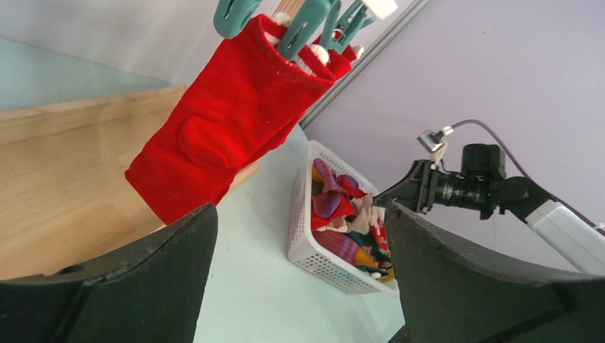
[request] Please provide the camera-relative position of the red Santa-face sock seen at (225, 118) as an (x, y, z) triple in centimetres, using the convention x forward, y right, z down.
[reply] (23.4, -6.0, -4.1)
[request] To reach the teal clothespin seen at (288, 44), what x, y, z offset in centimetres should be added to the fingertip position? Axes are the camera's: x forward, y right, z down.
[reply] (5.1, -0.9, -10.2)
